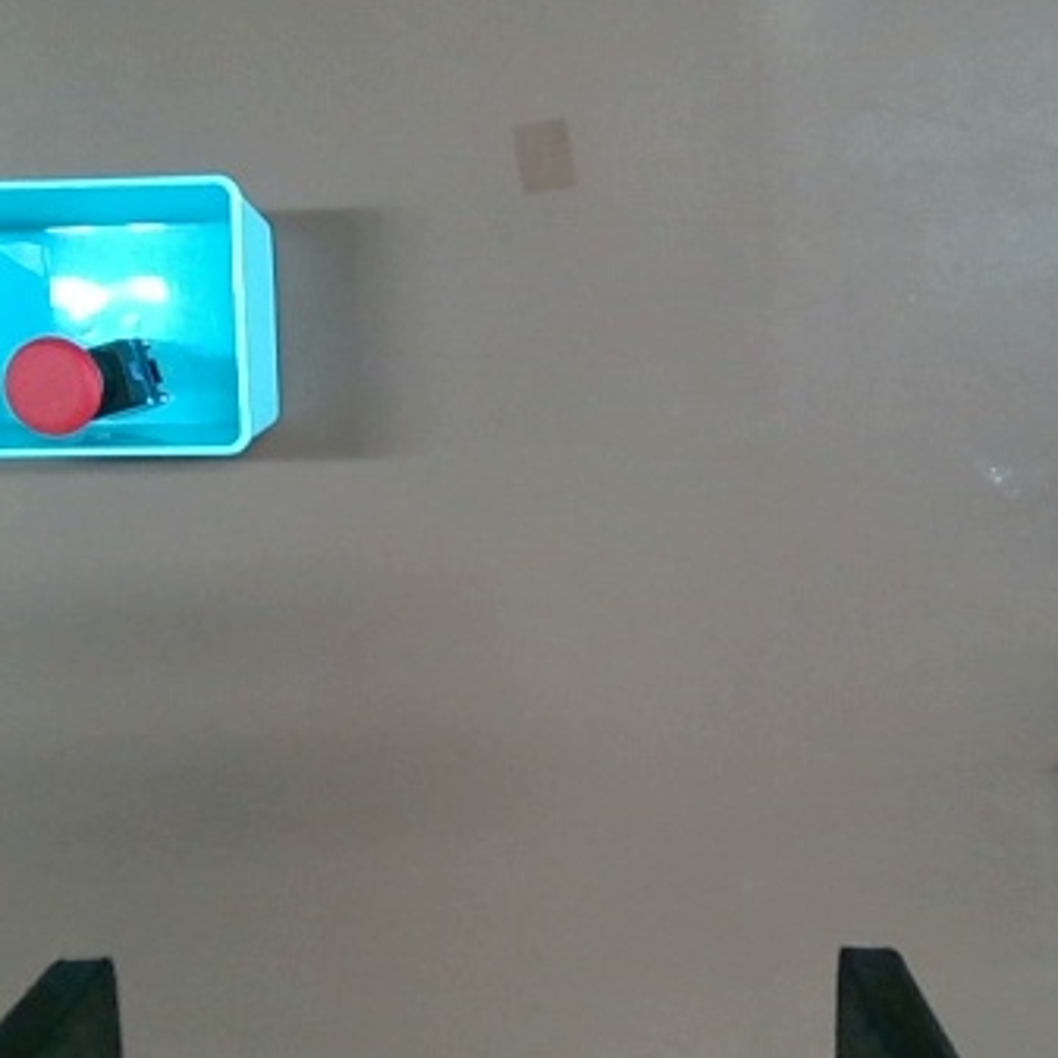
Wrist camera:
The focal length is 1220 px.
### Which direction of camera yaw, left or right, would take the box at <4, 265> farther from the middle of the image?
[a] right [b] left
[a]

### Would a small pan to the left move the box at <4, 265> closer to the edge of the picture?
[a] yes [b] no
[b]

